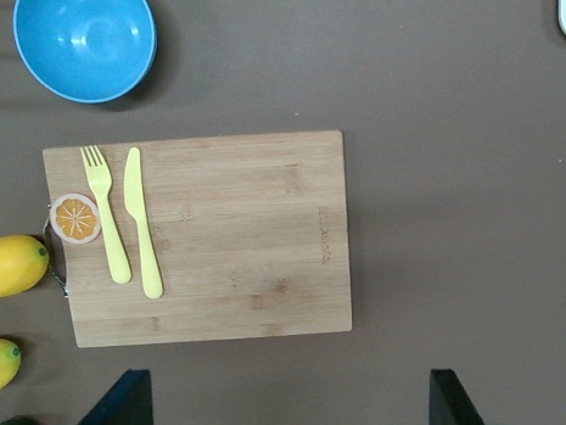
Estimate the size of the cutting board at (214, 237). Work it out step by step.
Physical span: about 32.2 cm
Edges: (64, 247), (345, 230)
Span in the image = sqrt((345 - 64)^2 + (247 - 230)^2) = 282 px
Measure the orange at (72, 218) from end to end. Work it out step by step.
Physical span: about 5.5 cm
Edges: (50, 218), (99, 218)
Span in the image = 99 - 50 = 49 px
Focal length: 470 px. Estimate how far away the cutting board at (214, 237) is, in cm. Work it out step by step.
Distance from the camera = focal length * physical span / span in the image = 470 * 32.2 / 282 = 53.7 cm
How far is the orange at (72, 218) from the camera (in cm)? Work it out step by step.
Distance from the camera = focal length * physical span / span in the image = 470 * 5.5 / 49 = 52.8 cm
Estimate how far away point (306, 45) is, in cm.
51.3
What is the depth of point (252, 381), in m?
0.588
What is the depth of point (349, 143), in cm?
53.4
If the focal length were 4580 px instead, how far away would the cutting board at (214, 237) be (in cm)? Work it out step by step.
Distance from the camera = focal length * physical span / span in the image = 4580 * 32.2 / 282 = 523.0 cm
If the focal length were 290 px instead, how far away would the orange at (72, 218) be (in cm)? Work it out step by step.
Distance from the camera = focal length * physical span / span in the image = 290 * 5.5 / 49 = 32.6 cm
